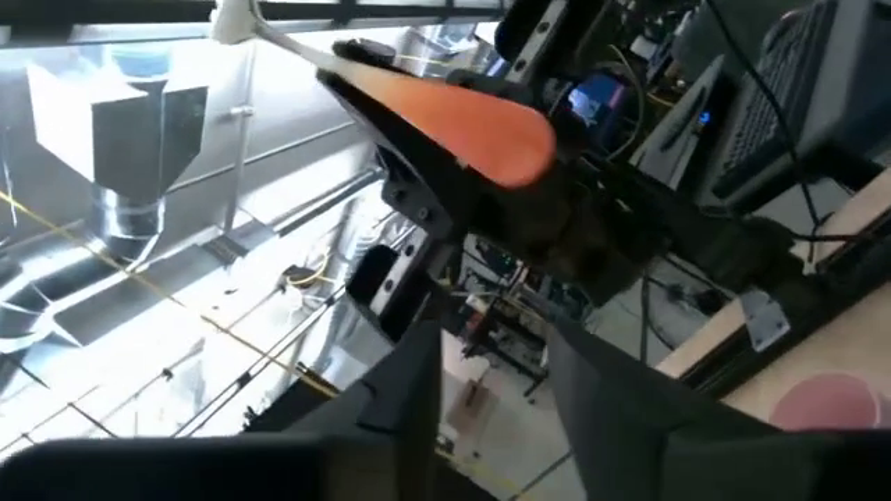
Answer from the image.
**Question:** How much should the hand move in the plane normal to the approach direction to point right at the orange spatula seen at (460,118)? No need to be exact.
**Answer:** 1cm left, 5cm up

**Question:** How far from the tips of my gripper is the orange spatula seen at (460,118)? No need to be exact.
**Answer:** Roughly 6cm

